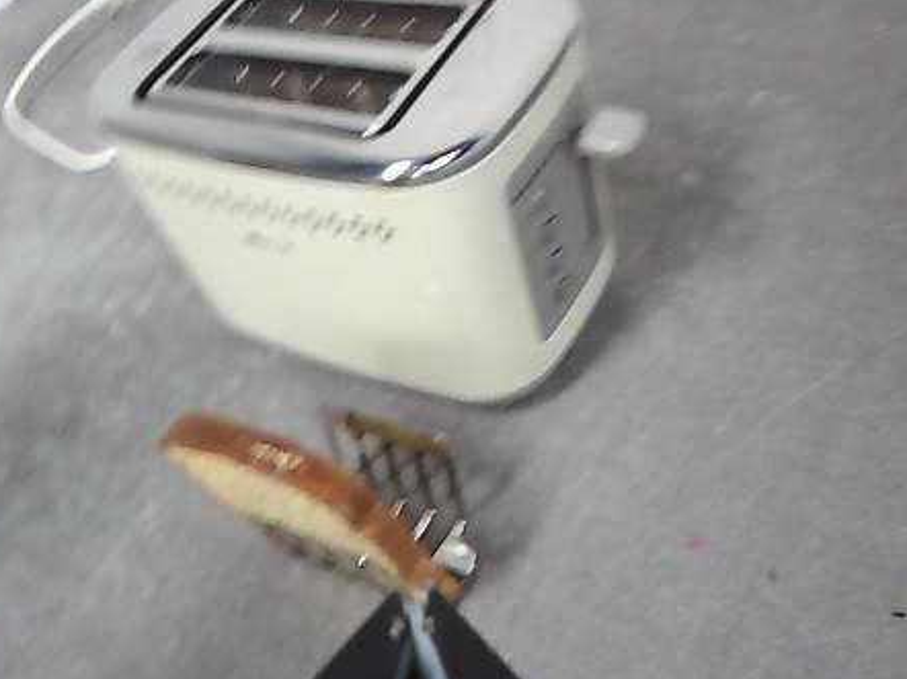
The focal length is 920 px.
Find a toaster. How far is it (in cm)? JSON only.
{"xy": [360, 142], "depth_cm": 39.8}
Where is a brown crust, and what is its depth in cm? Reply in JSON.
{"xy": [214, 433], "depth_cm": 36.6}
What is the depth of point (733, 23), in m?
0.669
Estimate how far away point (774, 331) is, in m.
0.504
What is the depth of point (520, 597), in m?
0.453
